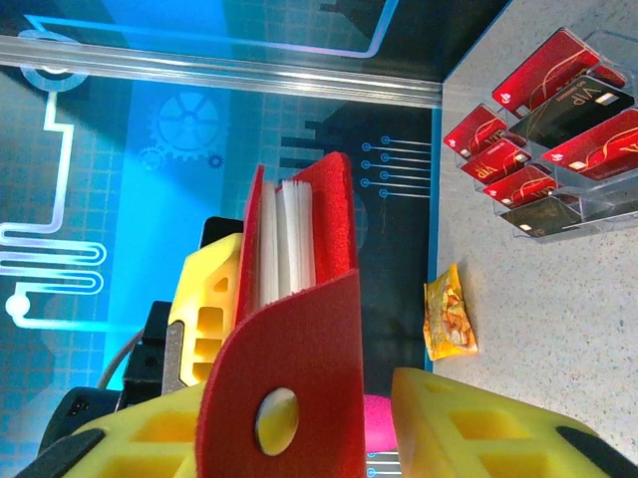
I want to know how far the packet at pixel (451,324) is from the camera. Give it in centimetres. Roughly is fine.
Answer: Close to 58 cm.
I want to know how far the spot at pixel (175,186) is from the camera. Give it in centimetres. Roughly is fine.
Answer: Close to 75 cm.
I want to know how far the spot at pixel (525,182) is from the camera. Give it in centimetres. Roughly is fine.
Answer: Close to 36 cm.
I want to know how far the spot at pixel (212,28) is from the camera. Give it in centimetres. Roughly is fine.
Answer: Close to 66 cm.
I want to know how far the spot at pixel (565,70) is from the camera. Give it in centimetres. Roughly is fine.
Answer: Close to 26 cm.
